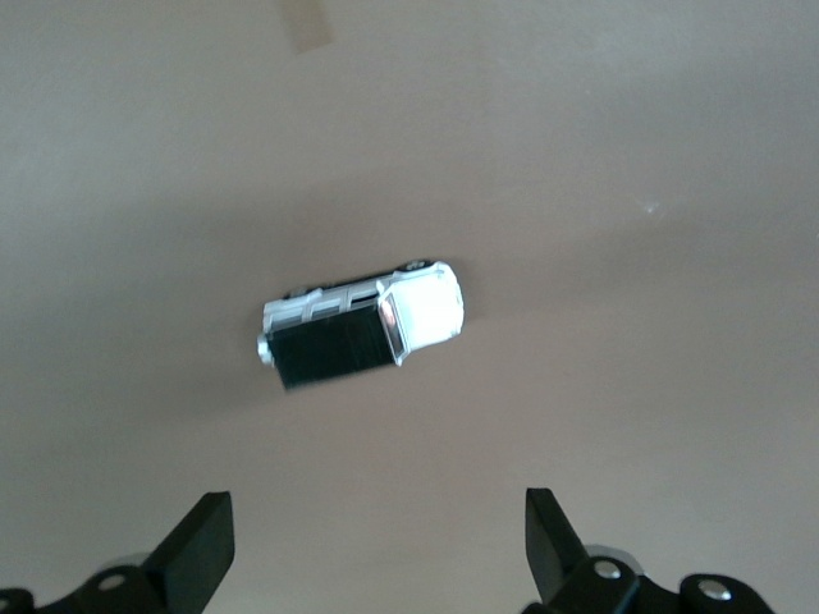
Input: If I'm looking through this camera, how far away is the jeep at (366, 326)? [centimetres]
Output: 29.6 cm
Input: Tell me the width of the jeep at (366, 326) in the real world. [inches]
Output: 2.3 in
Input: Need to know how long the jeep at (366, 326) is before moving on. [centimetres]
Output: 13.3 cm
